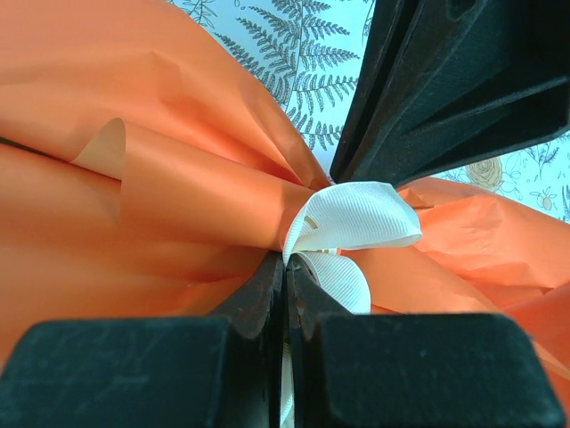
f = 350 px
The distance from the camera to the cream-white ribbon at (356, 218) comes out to 11.9 cm.
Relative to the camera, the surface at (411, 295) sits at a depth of 14.1 cm.
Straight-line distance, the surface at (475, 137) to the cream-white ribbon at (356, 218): 5.0 cm.
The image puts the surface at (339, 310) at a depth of 8.5 cm.
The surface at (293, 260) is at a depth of 12.9 cm.
